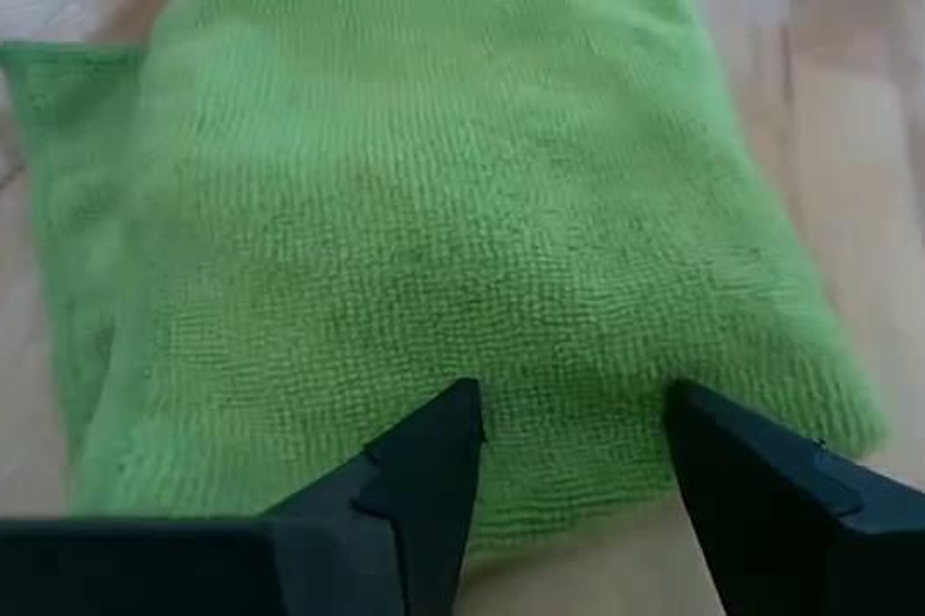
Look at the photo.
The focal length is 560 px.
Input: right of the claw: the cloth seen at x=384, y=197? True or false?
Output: False
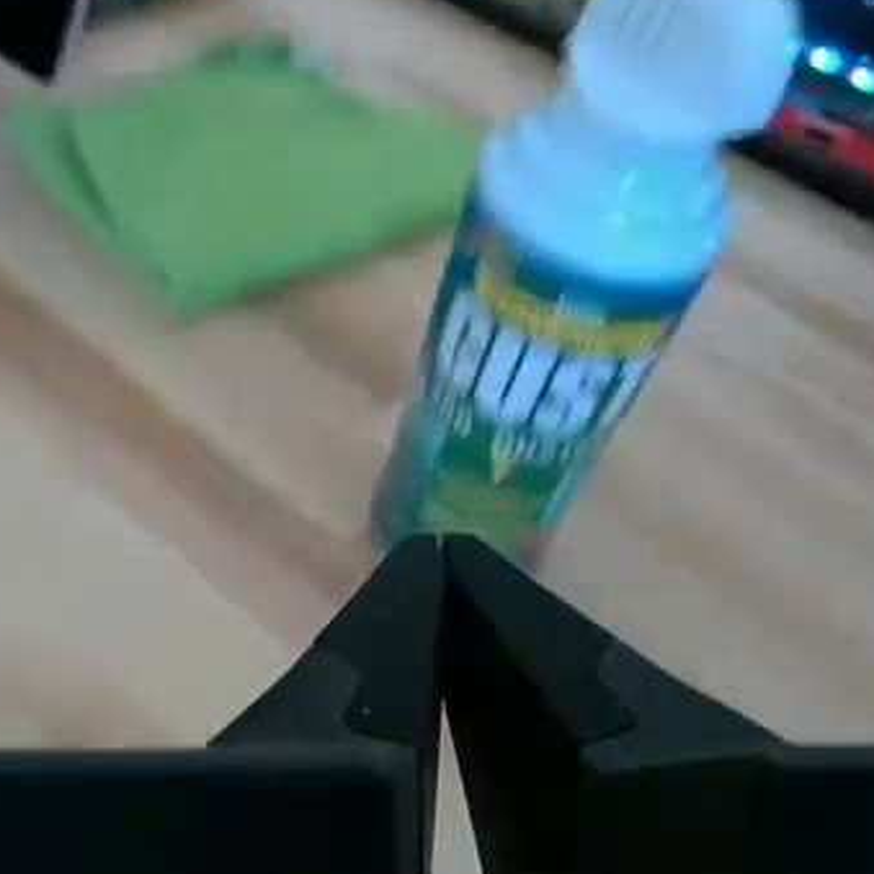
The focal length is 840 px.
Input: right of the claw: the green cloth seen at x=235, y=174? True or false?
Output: False
